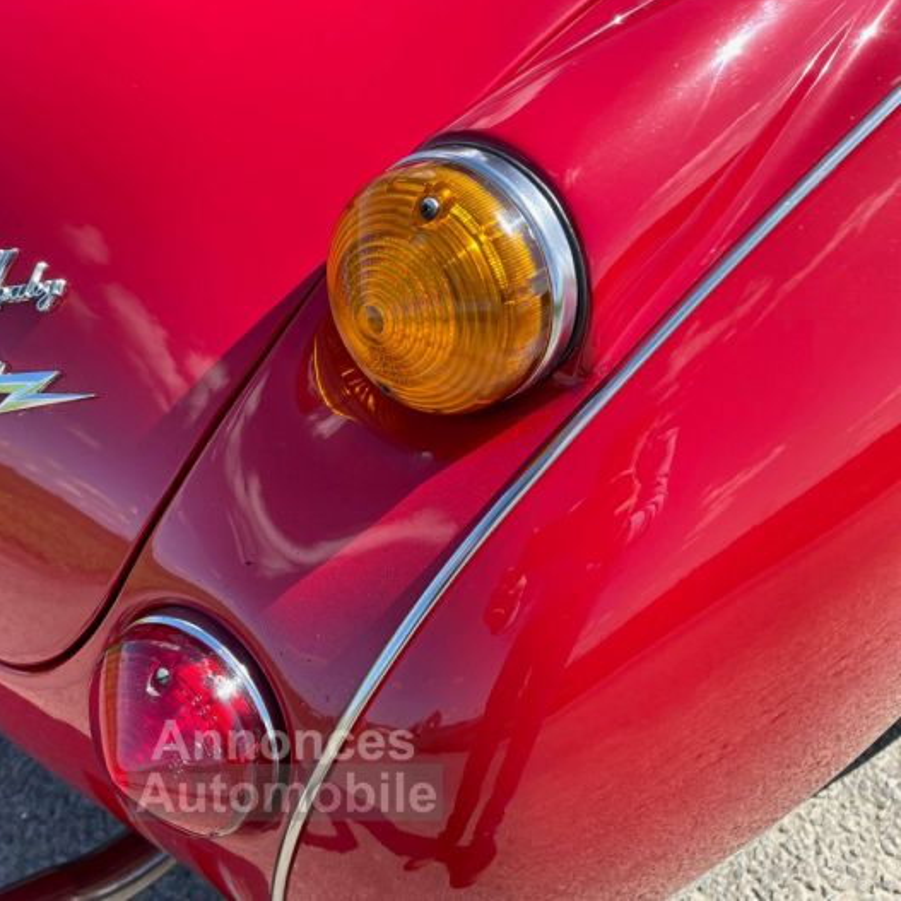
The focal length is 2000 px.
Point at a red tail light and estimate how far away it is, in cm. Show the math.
Pixel: (187, 725)
Endpoints: (135, 623), (236, 826)
Apparent size = sqrt((236 - 135)^2 + (826 - 623)^2) = 227 px
Physical size: about 8.9 cm
Distance = focal length * physical size / apparent size = 2000 * 8.9 / 227 = 78.4 cm
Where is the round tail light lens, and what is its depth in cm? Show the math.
Pixel: (455, 279)
Endpoints: (448, 149), (462, 412)
Apparent size = sqrt((462 - 448)^2 + (412 - 149)^2) = 263 px
Physical size: about 9.6 cm
Distance = focal length * physical size / apparent size = 2000 * 9.6 / 263 = 73.0 cm
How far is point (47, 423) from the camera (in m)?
0.84
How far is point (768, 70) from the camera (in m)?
0.74
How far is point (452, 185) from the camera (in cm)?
72.5
